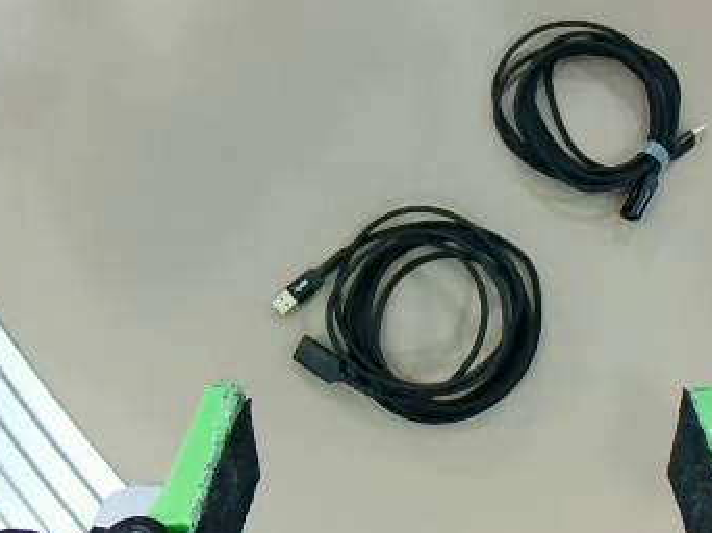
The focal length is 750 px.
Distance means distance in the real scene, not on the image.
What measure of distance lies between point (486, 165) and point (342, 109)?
106 mm

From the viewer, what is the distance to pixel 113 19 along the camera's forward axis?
21.11 inches

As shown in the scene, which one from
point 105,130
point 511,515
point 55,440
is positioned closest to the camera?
point 511,515

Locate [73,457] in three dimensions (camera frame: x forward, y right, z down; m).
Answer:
(0.612, -0.246, 0.166)

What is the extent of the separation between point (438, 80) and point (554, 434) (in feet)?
0.824

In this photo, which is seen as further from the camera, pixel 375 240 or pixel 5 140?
pixel 5 140

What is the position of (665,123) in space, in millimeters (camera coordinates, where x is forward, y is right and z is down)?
(479, 211, -97)

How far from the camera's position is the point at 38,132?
52.0 centimetres

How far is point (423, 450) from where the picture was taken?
46.0 centimetres

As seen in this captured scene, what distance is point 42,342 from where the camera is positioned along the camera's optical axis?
0.487m

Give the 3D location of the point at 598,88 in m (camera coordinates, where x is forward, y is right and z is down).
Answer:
(0.502, 0.170, -0.125)

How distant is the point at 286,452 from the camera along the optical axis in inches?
18.27

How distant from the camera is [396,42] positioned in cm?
51.7

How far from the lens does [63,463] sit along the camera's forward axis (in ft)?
2.005

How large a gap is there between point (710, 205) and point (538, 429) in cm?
19.7

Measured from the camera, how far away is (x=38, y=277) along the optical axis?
49.7 centimetres

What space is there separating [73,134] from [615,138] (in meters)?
0.386

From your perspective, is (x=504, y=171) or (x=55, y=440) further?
(x=55, y=440)

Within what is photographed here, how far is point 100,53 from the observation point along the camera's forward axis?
0.531m

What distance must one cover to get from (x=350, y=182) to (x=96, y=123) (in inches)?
7.55

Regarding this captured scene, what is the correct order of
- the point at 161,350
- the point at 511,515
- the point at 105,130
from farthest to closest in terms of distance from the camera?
the point at 105,130 → the point at 161,350 → the point at 511,515

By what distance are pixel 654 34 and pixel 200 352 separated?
39.4 cm

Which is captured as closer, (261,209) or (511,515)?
(511,515)
